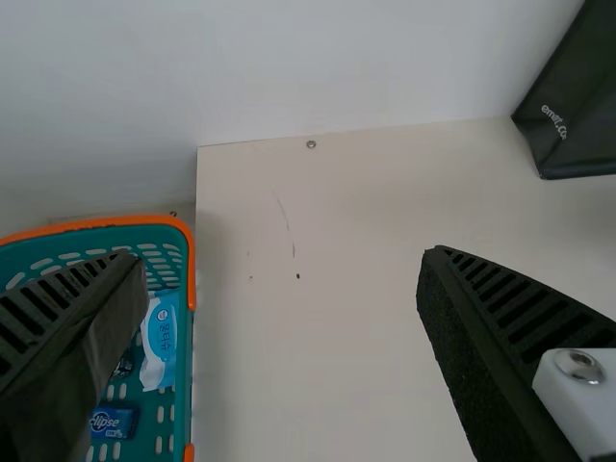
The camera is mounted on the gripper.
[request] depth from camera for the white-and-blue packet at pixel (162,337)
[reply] Its depth is about 51.5 cm.
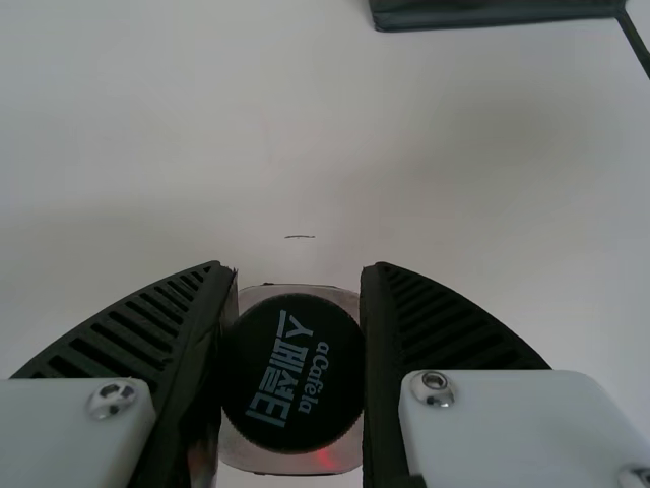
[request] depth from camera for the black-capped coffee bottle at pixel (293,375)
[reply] Its depth is about 9.7 cm.
